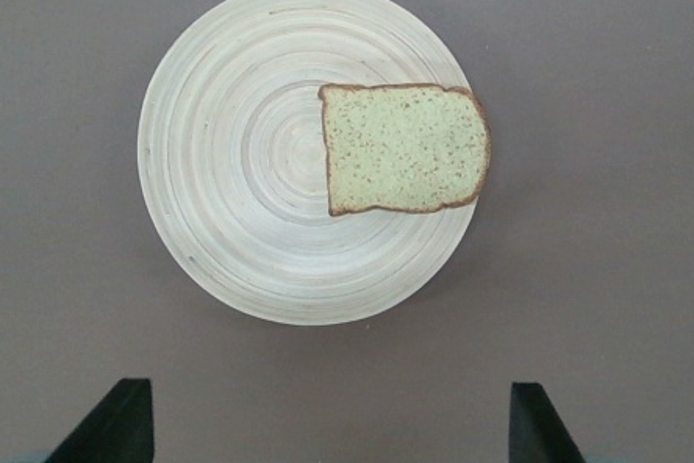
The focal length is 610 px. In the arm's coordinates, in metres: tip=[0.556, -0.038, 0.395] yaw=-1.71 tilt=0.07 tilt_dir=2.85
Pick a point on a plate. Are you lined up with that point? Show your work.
Plate: pixel (230, 130)
Spot straight below the gripper: (364, 171)
Error right in the image ≈ -0.119 m
Error up in the image ≈ 0.035 m
Image right, in the arm's axes = (cos(yaw), sin(yaw)) = (cos(-1.71), sin(-1.71)) = (-0.139, -0.990)
Image up, in the arm's axes = (-sin(yaw), cos(yaw)) = (0.990, -0.139)
Move = error right × image right + error up × image up = -0.119 × (-0.139, -0.990) + 0.035 × (0.990, -0.139) = (0.051, 0.113) m
Goal = tip + move = (0.556, -0.038) + (0.051, 0.113) = (0.607, 0.075) m
Distance to move = √(0.051² + 0.113²) = 0.124 m
Lined up (within 0.02 m)? 0.124 ≥ 0.02, so no
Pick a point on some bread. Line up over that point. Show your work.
Bread: pixel (407, 146)
Spot straight below the gripper: (364, 171)
Error right in the image ≈ 0.036 m
Error up in the image ≈ 0.021 m
Image right, in the arm's axes = (cos(yaw), sin(yaw)) = (cos(-1.71), sin(-1.71)) = (-0.139, -0.990)
Image up, in the arm's axes = (-sin(yaw), cos(yaw)) = (0.990, -0.139)
Move = error right × image right + error up × image up = 0.036 × (-0.139, -0.990) + 0.021 × (0.990, -0.139) = (0.016, -0.039) m
Goal = tip + move = (0.556, -0.038) + (0.016, -0.039) = (0.572, -0.077) m
Distance to move = √(0.016² + (-0.039)²) = 0.042 m
Already lined up (within 0.02 m)? 0.042 ≥ 0.02, so no
